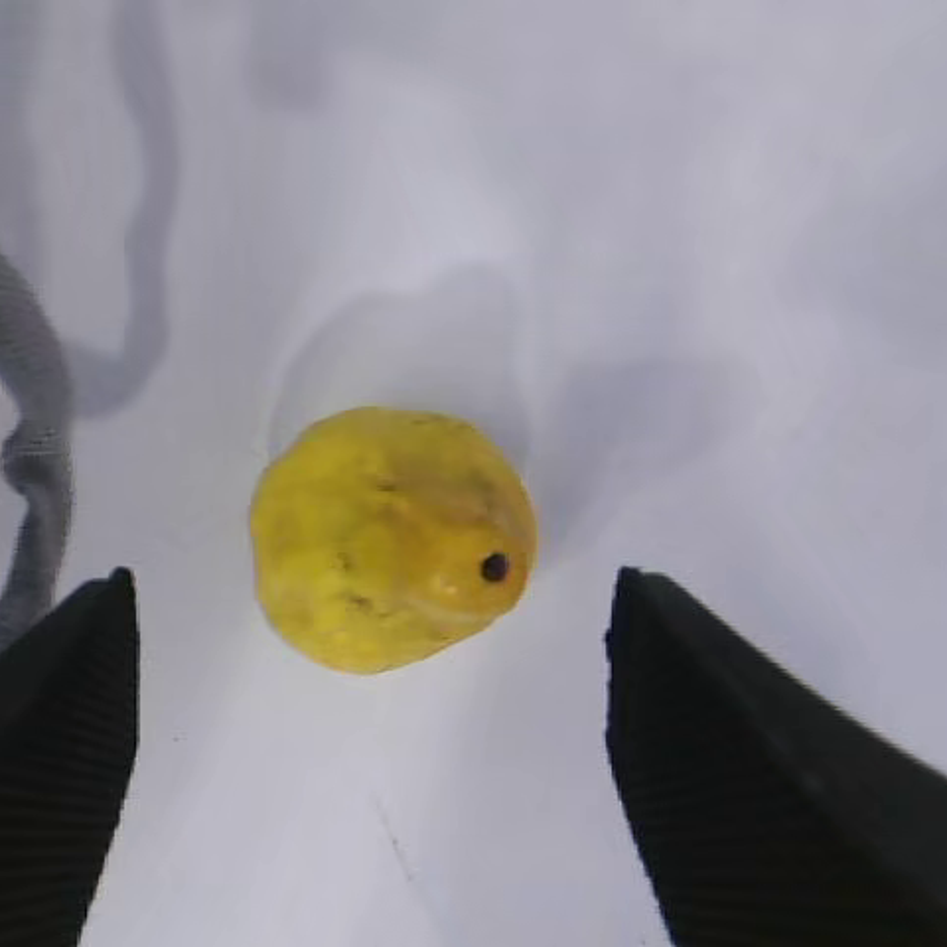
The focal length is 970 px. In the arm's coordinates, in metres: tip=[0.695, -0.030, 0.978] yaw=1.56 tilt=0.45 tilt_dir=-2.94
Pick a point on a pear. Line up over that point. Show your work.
Pear: at (395, 539)
Going straight down, the gripper lands at: (408, 549)
Error right in the image ≈ -0.003 m
Error up in the image ≈ 0.003 m
Image right, in the arm's axes = (cos(yaw), sin(yaw)) = (cos(1.56), sin(1.56)) = (0.011, 1.000)
Image up, in the arm's axes = (-sin(yaw), cos(yaw)) = (-1.000, 0.011)
Move = error right × image right + error up × image up = -0.003 × (0.011, 1.000) + 0.003 × (-1.000, 0.011) = (-0.003, -0.003) m
New position = tip + move = (0.695, -0.030) + (-0.003, -0.003) = (0.692, -0.033) m
Length of the move = √((-0.003)² + (-0.003)²) = 0.004 m
Lined up already (within 0.02 m)? 0.004 < 0.02, so yes
